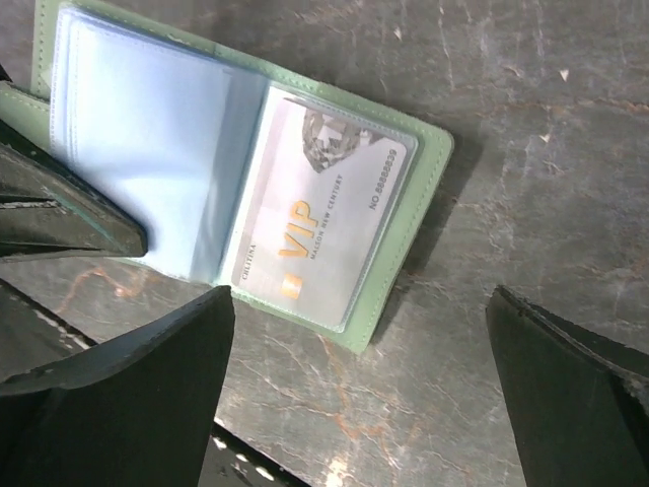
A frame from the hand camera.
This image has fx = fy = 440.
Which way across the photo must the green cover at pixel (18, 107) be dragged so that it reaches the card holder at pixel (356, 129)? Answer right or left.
Right.
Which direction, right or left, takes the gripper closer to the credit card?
Left.
